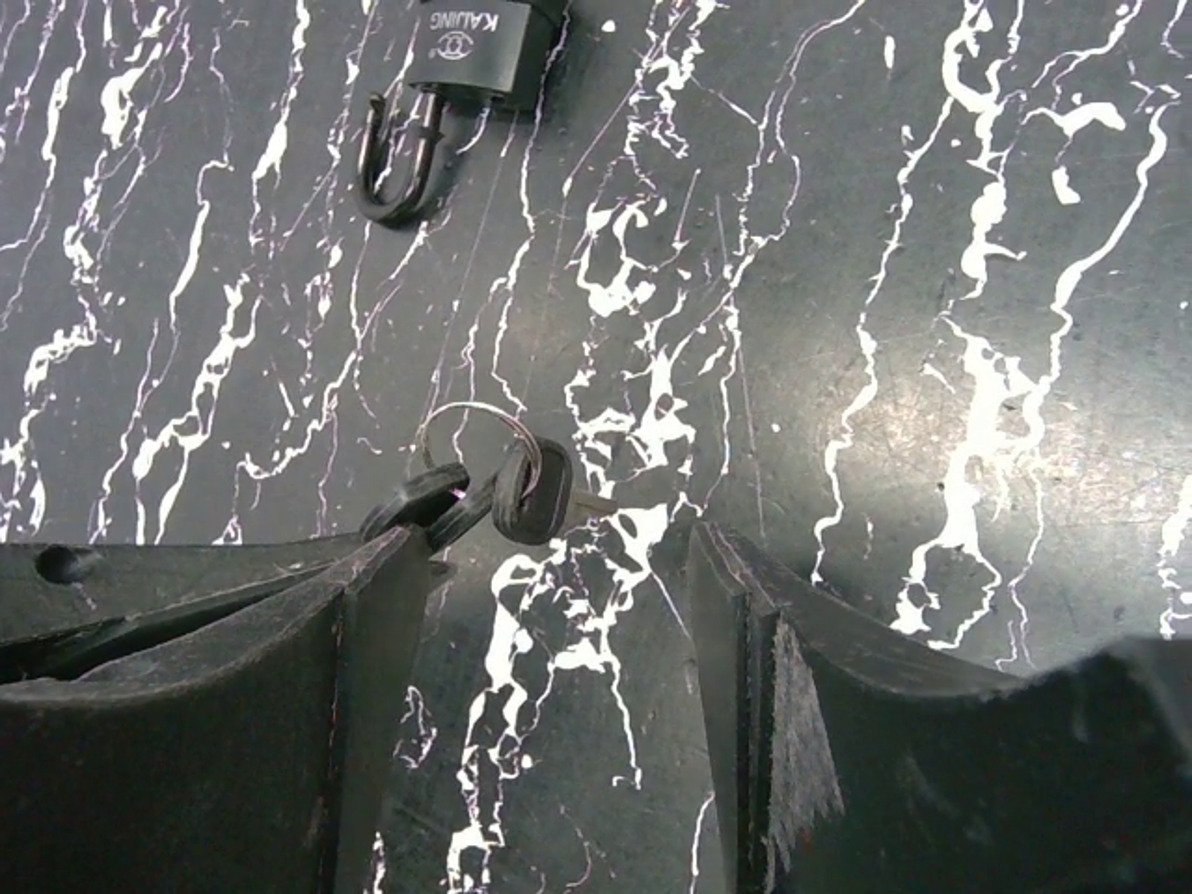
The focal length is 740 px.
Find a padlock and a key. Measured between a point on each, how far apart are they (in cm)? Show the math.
Padlock: pixel (481, 51), depth: about 26.0 cm
Key: pixel (419, 501), depth: about 14.2 cm
Difference in the image plane: about 15.4 cm
Depth difference = 26.0 - 14.2 = 11.8 cm
Total distance = sqrt(difference in the image plane^2 + depth difference^2) = sqrt(15.4^2 + 11.8^2) = 19.4 cm
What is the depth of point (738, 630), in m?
0.104
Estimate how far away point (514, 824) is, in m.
0.264
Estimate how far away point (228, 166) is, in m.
0.348
